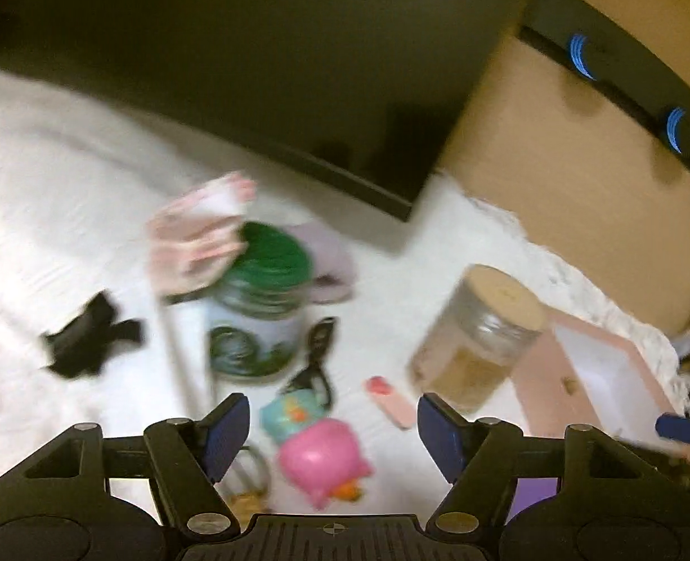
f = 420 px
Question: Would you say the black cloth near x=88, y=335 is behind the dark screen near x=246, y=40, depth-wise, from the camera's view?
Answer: No.

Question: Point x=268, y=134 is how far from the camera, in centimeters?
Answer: Roughly 36 centimeters.

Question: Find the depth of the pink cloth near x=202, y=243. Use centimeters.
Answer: The depth is 21 centimeters.

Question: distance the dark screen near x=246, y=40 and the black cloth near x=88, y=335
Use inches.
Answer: The distance is about 11 inches.

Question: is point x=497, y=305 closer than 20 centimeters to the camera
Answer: No.

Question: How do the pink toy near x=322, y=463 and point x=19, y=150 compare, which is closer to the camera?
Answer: The pink toy near x=322, y=463.

